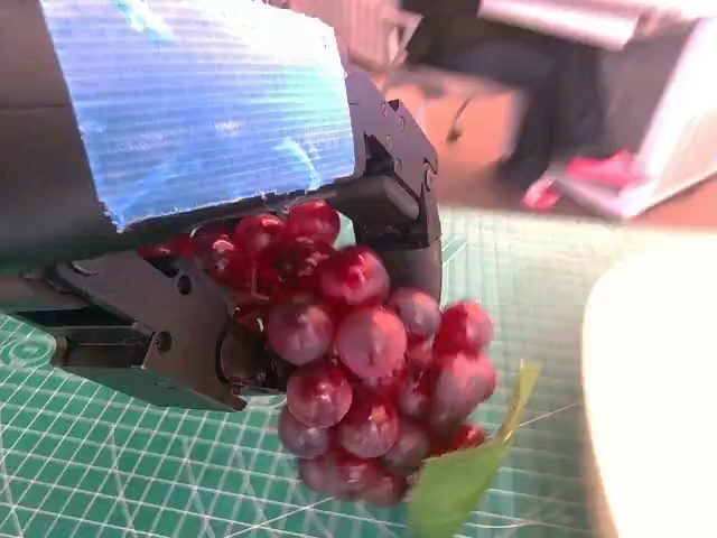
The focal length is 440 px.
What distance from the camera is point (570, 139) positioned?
61.24 inches

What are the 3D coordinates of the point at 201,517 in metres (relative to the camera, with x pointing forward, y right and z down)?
(0.173, -0.062, 0.098)

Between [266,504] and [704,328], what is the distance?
21.8 centimetres

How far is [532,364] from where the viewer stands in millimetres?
231

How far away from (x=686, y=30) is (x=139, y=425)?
5.422ft

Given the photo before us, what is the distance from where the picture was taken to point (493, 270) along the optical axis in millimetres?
291

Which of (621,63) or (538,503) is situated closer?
(538,503)

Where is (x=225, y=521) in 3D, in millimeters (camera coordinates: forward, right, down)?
(172, -52, 99)

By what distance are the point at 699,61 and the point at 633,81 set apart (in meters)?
0.16

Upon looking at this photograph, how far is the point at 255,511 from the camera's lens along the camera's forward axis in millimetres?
175

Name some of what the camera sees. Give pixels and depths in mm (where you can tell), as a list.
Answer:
- green leaf [465, 471]
- plate [661, 392]
- worktop [101, 471]: 187 mm
- grapes [370, 381]

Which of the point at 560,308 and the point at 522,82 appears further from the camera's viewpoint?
the point at 522,82

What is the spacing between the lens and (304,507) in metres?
0.18

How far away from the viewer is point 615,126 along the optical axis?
1.46 meters

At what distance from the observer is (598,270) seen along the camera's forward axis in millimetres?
291

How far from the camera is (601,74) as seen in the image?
1396mm

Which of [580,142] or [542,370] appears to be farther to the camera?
[580,142]

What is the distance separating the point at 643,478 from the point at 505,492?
55 millimetres
